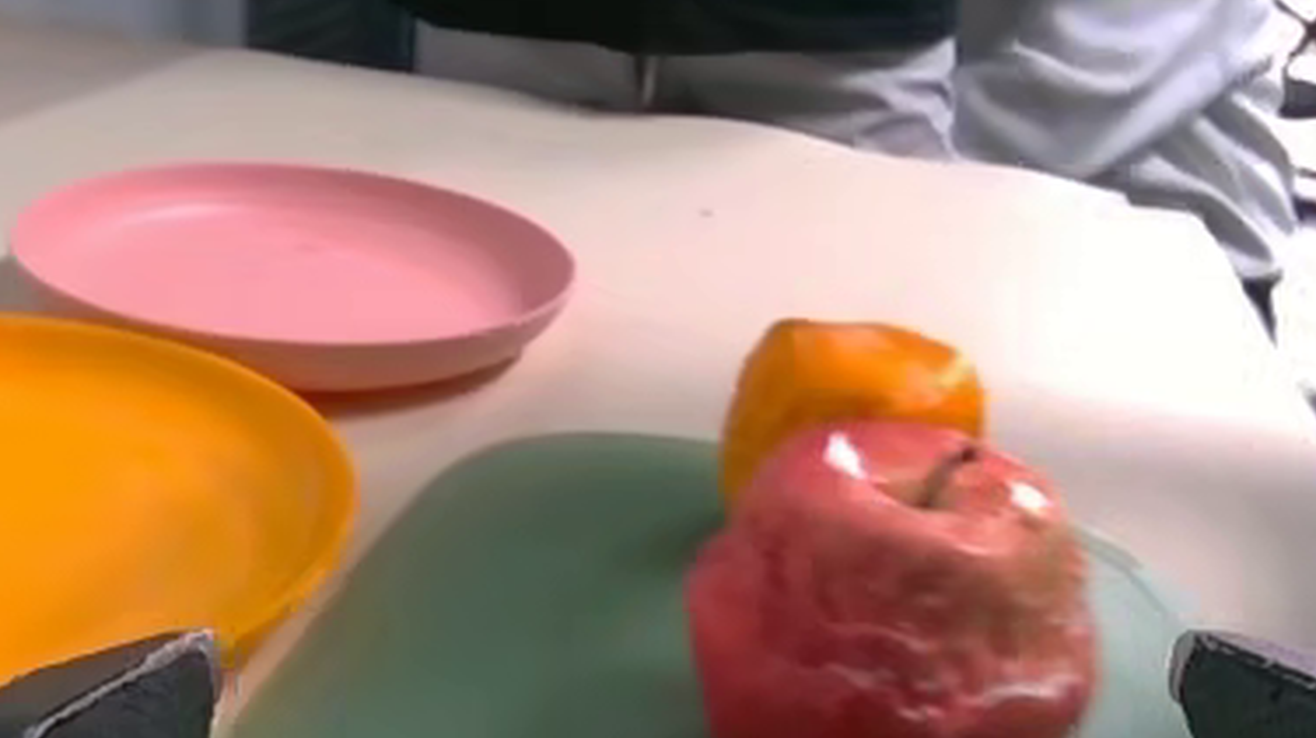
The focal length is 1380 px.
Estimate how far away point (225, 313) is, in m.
0.470
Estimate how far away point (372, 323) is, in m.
0.478
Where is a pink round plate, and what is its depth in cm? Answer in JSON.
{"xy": [327, 278], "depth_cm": 51.6}
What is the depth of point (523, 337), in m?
0.456
